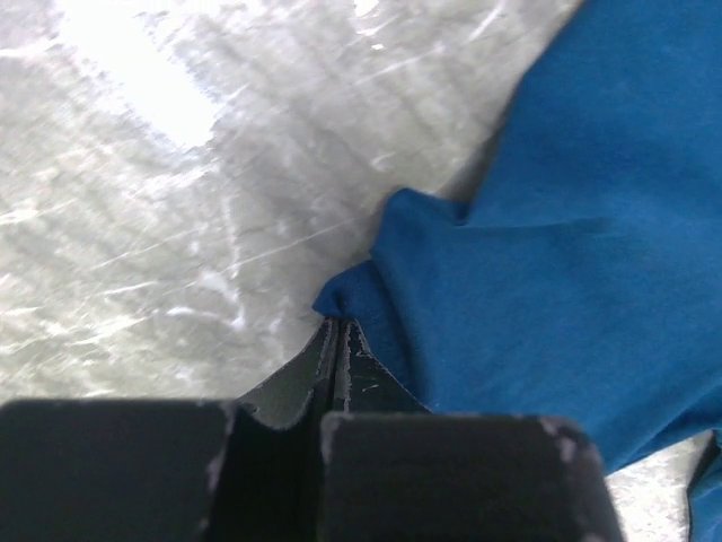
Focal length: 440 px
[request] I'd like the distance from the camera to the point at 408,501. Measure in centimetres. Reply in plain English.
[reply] In camera coordinates, the point at 408,501 has a depth of 3.0 centimetres.
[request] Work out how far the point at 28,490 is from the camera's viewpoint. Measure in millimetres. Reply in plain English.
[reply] From the lens, the point at 28,490 is about 30 millimetres away.
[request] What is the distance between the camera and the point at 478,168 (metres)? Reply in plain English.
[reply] Seen from the camera, the point at 478,168 lies at a depth of 0.132 metres.
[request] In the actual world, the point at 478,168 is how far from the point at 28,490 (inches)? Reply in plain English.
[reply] Going straight from the point at 478,168 to the point at 28,490 covers 5.0 inches.
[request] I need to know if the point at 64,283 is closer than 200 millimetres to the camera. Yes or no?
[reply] yes
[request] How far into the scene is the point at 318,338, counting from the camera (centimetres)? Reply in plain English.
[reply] The estimated depth of the point at 318,338 from the camera is 12.2 centimetres.
